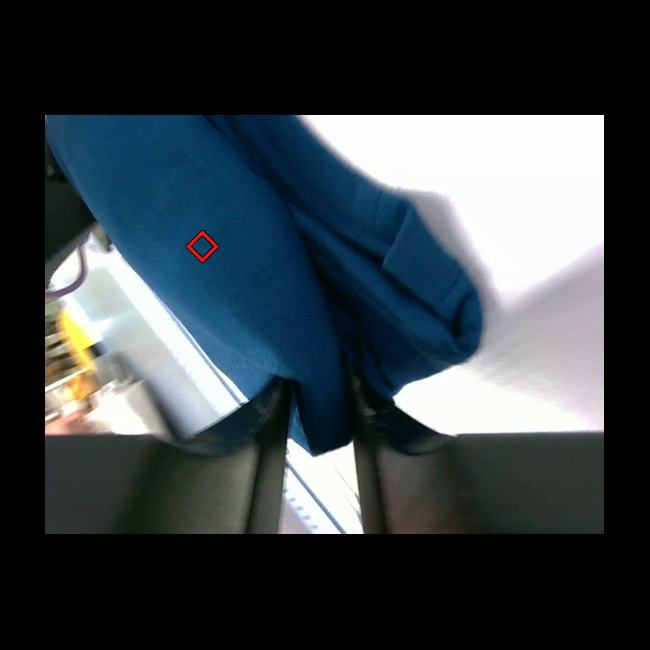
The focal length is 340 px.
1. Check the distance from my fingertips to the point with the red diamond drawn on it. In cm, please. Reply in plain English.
The point with the red diamond drawn on it is 7.0 cm away.
